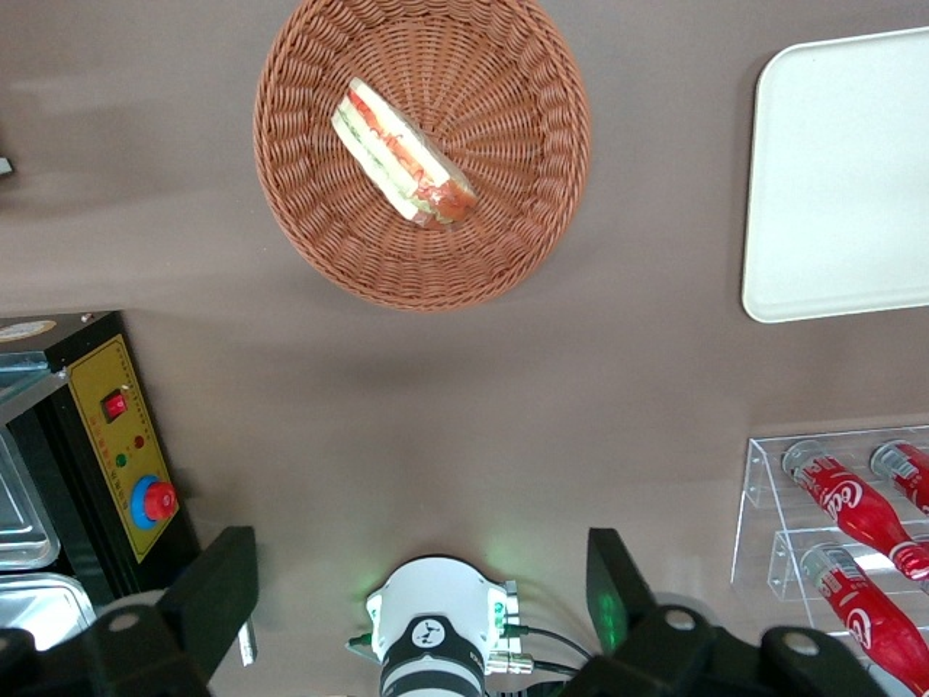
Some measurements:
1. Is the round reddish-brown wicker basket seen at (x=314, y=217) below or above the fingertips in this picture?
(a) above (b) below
a
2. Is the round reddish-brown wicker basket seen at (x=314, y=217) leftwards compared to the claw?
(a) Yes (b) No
a
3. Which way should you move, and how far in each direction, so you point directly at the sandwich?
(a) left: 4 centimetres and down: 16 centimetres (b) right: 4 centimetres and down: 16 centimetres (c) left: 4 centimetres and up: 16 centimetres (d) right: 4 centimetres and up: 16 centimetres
c
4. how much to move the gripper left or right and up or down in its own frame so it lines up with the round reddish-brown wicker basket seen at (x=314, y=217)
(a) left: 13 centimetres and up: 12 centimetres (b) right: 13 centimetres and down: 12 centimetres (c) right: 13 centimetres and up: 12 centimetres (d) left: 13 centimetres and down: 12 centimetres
a
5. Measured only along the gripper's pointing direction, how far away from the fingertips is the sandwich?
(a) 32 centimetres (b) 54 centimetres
a
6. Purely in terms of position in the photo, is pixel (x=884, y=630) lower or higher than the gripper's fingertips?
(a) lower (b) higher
a
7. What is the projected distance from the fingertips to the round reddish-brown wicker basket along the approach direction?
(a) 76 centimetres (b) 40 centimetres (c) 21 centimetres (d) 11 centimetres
b
